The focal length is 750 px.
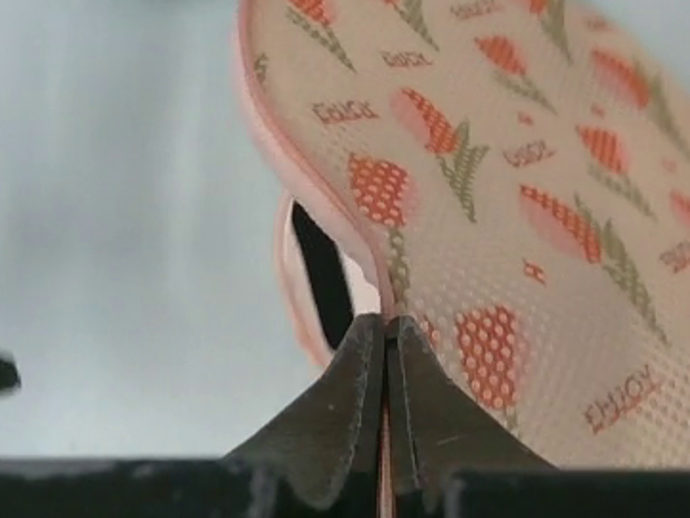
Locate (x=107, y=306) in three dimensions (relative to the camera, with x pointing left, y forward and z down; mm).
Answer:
(133, 434, 26)

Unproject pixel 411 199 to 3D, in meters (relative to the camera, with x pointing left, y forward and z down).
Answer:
(-0.015, 0.166, -0.014)

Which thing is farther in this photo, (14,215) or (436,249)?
(14,215)

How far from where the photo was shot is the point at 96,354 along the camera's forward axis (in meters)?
0.437

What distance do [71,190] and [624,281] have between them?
13.96 inches

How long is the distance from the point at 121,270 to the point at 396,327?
326mm

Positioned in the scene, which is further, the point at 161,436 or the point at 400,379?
the point at 161,436

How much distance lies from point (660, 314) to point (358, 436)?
0.130 m

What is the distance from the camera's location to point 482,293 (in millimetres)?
160

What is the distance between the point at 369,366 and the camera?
4.46 inches

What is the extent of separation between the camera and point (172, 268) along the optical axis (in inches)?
16.31

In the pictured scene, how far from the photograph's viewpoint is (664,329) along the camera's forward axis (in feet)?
0.612

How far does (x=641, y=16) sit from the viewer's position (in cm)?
30.5

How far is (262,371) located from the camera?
384 millimetres

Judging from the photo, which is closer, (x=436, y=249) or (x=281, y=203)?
(x=436, y=249)

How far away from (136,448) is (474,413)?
0.359 m

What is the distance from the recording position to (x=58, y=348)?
0.451m

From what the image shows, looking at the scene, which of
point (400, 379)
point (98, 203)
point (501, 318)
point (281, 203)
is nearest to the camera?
point (400, 379)

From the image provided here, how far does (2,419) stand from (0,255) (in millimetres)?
100

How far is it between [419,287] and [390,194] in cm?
2.3

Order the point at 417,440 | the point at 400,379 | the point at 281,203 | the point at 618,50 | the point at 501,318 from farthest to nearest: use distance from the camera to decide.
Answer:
1. the point at 281,203
2. the point at 618,50
3. the point at 501,318
4. the point at 400,379
5. the point at 417,440

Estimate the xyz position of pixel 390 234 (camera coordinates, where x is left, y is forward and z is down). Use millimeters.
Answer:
(-10, 156, -6)

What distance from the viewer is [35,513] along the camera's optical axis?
35 millimetres
